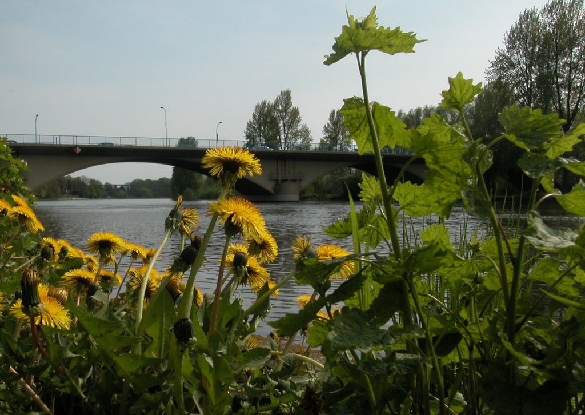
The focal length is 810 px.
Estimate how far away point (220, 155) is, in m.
0.600
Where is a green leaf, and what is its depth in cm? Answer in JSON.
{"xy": [439, 171], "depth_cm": 56.0}
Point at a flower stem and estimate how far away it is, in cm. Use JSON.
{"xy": [145, 281], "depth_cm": 60.3}
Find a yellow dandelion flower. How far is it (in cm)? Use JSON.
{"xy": [47, 311], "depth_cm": 60.0}
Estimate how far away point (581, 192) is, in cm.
55.6
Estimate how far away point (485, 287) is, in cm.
57.1
